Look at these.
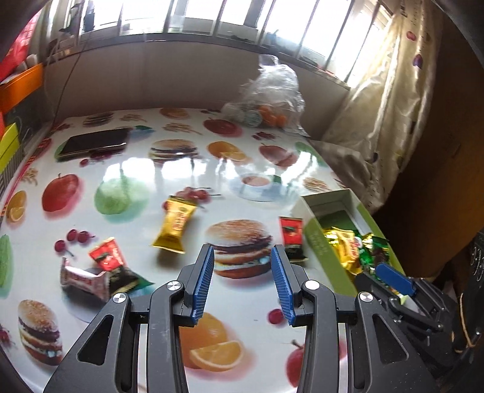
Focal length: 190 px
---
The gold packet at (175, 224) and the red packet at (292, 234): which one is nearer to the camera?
gold packet
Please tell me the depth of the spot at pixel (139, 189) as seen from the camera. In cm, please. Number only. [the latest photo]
24.6
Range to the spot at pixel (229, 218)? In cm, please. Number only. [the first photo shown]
25.6
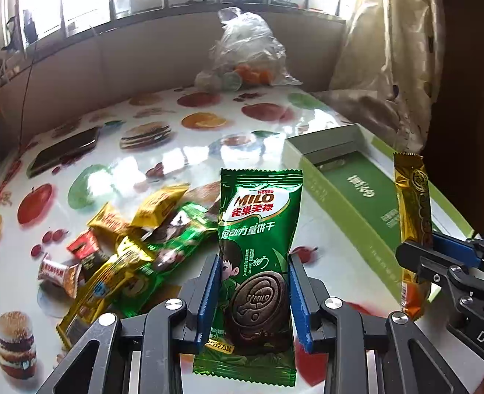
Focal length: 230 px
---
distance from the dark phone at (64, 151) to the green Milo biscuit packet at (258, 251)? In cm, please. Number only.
41.6
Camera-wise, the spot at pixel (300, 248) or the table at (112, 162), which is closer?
spot at pixel (300, 248)
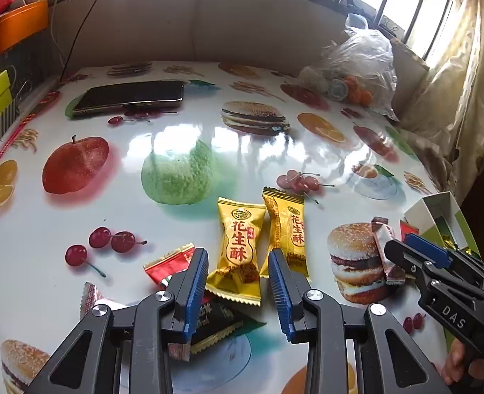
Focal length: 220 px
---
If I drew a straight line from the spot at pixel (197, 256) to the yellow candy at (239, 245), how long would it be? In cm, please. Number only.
3.8
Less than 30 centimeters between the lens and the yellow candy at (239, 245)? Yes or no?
yes
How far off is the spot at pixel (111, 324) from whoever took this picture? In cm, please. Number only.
5.9
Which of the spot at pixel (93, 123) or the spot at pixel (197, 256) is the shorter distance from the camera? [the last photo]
spot at pixel (197, 256)
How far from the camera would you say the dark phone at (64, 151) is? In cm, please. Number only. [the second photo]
32.4
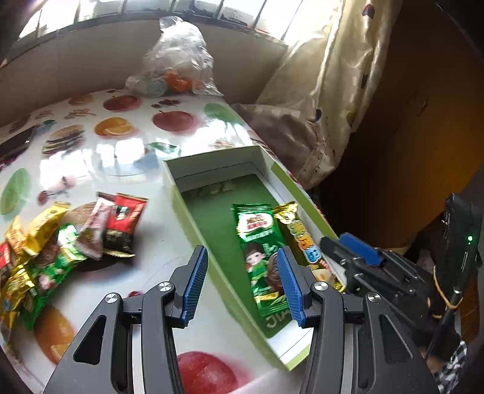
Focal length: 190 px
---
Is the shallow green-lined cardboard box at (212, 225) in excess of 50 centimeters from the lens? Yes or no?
no
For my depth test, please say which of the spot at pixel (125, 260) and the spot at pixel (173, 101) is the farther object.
spot at pixel (173, 101)
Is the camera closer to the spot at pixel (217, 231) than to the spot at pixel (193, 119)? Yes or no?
yes
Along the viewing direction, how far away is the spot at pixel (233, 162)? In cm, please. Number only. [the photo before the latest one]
21.2
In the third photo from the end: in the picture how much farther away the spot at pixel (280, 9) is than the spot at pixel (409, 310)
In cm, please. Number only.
36.7
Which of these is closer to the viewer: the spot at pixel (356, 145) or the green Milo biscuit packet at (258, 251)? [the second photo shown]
green Milo biscuit packet at (258, 251)
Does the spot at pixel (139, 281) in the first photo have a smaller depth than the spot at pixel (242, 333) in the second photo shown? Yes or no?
no
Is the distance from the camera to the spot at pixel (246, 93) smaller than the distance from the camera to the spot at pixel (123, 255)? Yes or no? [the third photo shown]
no
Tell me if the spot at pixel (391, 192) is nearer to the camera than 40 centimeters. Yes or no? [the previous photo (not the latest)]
yes
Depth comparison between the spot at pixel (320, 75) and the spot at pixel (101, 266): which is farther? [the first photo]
spot at pixel (320, 75)
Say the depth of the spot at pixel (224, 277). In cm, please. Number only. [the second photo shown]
11.4
